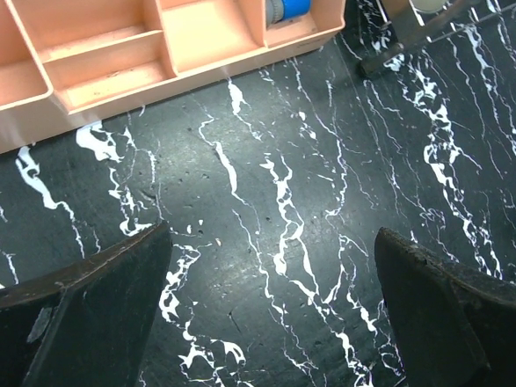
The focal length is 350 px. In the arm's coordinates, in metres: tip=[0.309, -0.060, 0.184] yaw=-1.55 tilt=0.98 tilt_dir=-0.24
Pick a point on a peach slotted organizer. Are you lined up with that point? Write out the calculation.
Peach slotted organizer: pixel (97, 47)
Going straight down, the gripper lands at: (204, 222)
Error right in the picture ~ -0.084 m
Error up in the picture ~ 0.118 m
Picture right, in the arm's axes = (cos(yaw), sin(yaw)) = (cos(-1.55), sin(-1.55)) = (0.021, -1.000)
Picture up, in the arm's axes = (-sin(yaw), cos(yaw)) = (1.000, 0.021)
Move = error right * picture right + error up * picture up = -0.084 * (0.021, -1.000) + 0.118 * (1.000, 0.021) = (0.116, 0.086) m
Goal = tip + move = (0.309, -0.060) + (0.116, 0.086) = (0.425, 0.026) m
Length of the move = sqrt(0.116**2 + 0.086**2) = 0.144 m
Lined up (within 0.02 m)? 0.144 >= 0.02, so no
